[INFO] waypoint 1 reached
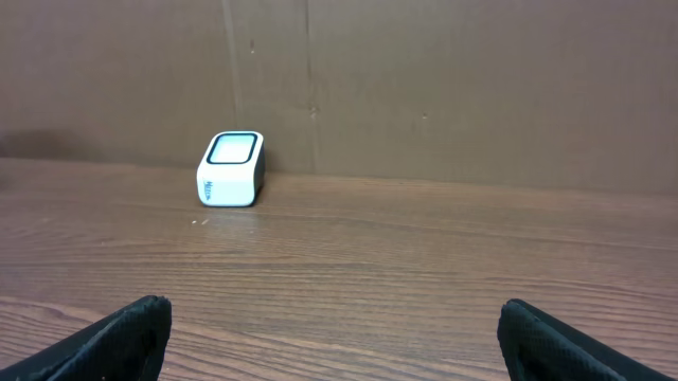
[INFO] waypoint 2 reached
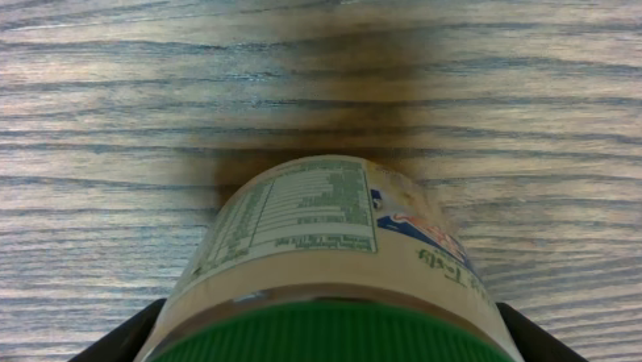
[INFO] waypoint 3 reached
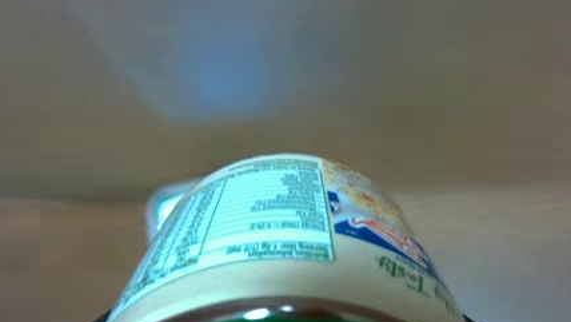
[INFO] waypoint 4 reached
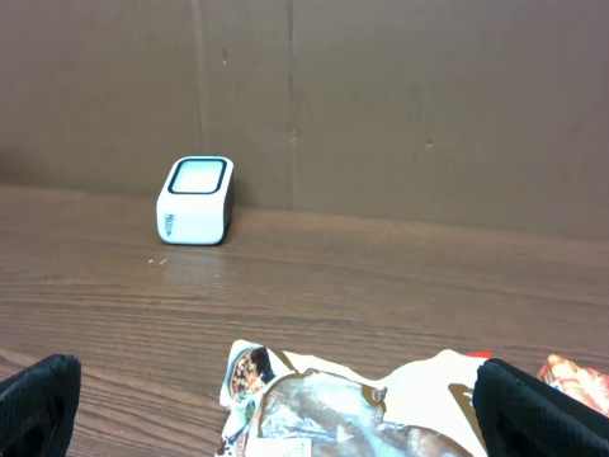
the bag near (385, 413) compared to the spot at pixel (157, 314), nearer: the bag near (385, 413)
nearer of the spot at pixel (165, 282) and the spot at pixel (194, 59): the spot at pixel (165, 282)
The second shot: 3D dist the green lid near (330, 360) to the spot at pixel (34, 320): 11.8 centimeters
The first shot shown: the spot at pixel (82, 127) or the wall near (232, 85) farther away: the spot at pixel (82, 127)
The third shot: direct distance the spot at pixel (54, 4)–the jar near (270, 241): 26.2 centimeters
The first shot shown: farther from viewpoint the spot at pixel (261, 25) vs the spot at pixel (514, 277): the spot at pixel (261, 25)
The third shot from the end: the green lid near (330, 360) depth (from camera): 5.5 centimeters
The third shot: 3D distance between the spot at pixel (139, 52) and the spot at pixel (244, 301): 27.6 centimeters
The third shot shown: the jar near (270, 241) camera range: 7.2 centimeters
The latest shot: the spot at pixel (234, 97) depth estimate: 60.6 centimeters
